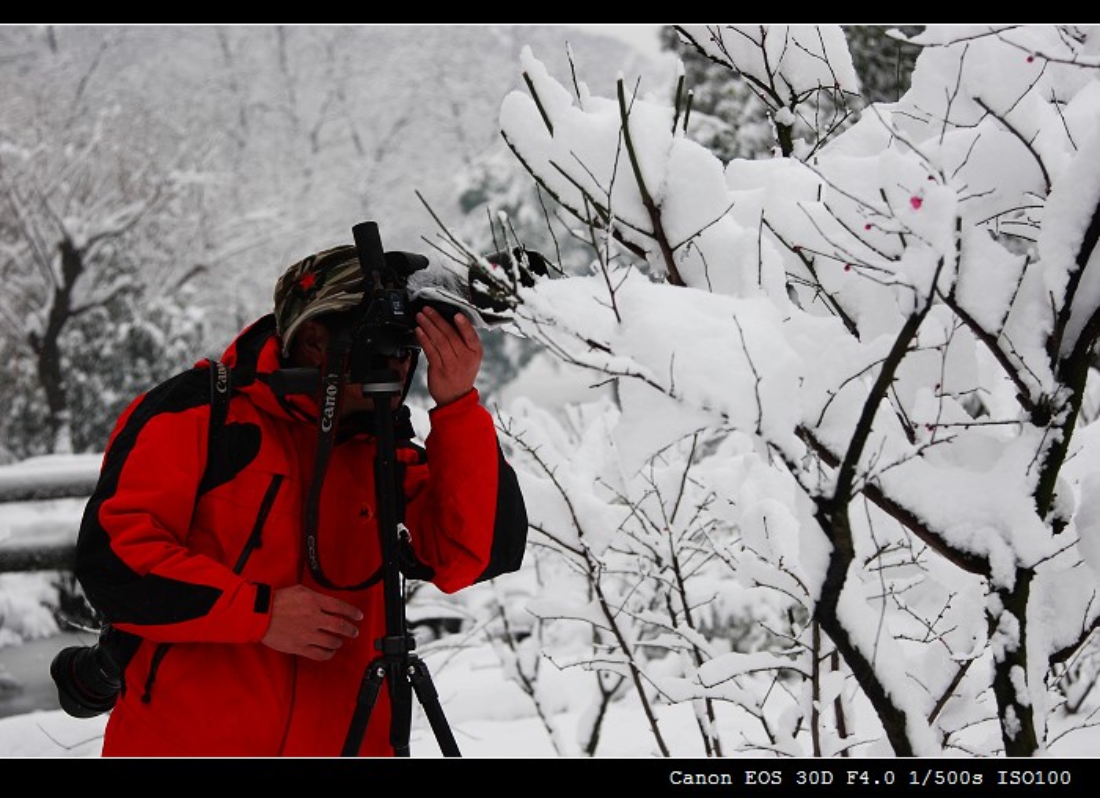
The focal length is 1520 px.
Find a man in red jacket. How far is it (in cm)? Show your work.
Position in the image: (280, 534)
Endpoints: (134, 751), (431, 308)
Size in the image = √((431 − 134)² + (751 − 308)²) = 533 px
Physical size ≈ 96.5 cm
Distance from the camera = focal length × physical size ÷ size in the image = 1520 × 96.5 ÷ 533 = 275.2 cm
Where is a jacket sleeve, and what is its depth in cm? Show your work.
Position in the image: (157, 530)
Endpoints: (142, 398), (179, 640)
Size in the image = √((179 − 142)² + (640 − 398)²) = 245 px
Physical size ≈ 42.2 cm
Distance from the camera = focal length × physical size ÷ size in the image = 1520 × 42.2 ÷ 245 = 261.8 cm
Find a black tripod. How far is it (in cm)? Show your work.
Position in the image: (396, 632)
Endpoints: (381, 374), (403, 754)
Size in the image = √((403 − 381)² + (754 − 374)²) = 381 px
Physical size ≈ 67.7 cm
Distance from the camera = focal length × physical size ÷ size in the image = 1520 × 67.7 ÷ 381 = 270.1 cm
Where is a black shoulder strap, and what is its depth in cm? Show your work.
Position in the image: (217, 404)
Endpoints: (205, 475), (222, 363)
Size in the image = √((222 − 205)² + (475 − 363)²) = 113 px
Physical size ≈ 20.6 cm
Distance from the camera = focal length × physical size ÷ size in the image = 1520 × 20.6 ÷ 113 = 277.1 cm
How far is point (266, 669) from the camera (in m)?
2.740
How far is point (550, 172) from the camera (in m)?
2.564
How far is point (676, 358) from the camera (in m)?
2.236
